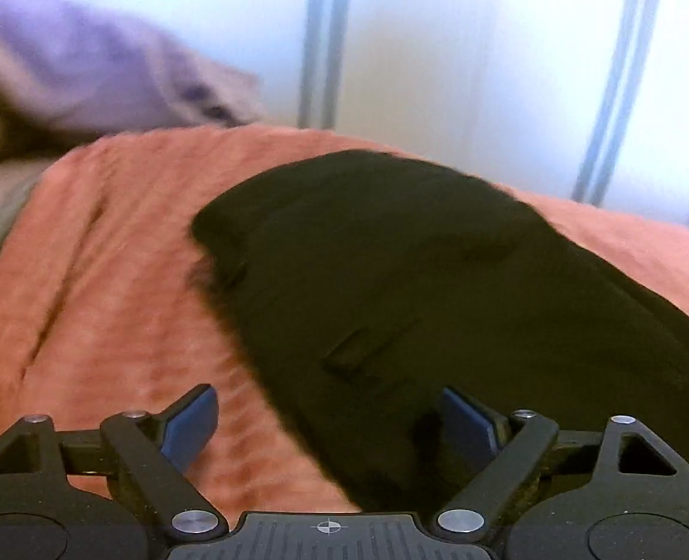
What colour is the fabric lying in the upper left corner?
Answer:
It is a pale purple, like lilac.
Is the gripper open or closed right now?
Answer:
It is open.
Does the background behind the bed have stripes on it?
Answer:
Yes, there are vertical stripes on the pale background.
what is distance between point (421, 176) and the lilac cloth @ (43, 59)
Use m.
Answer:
0.419 meters
